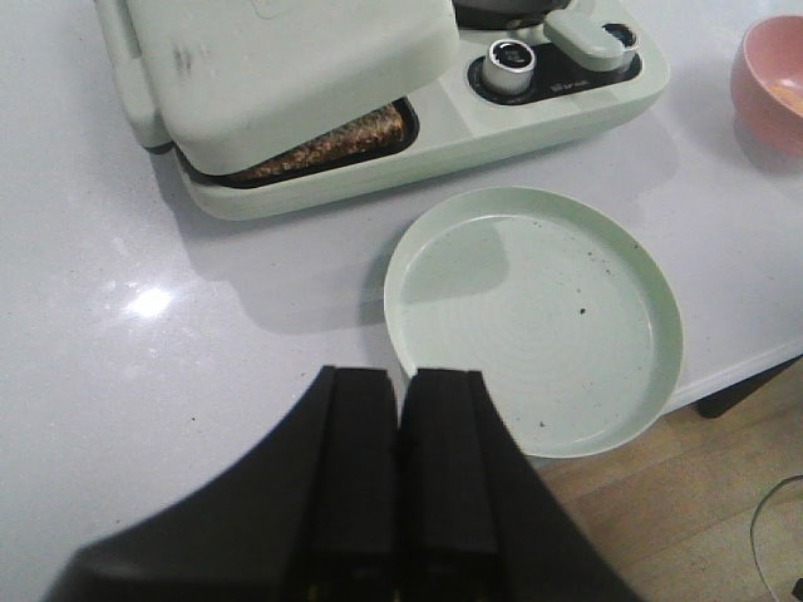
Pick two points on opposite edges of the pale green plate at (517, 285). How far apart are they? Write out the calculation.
Actual size ~ 18.1 cm
Opposite edges: (407, 229), (665, 401)
Apparent size = sqrt((665 - 407)**2 + (401 - 229)**2) = 310 px
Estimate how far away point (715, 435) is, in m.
1.186
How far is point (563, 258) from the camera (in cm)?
41.1
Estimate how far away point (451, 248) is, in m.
0.404
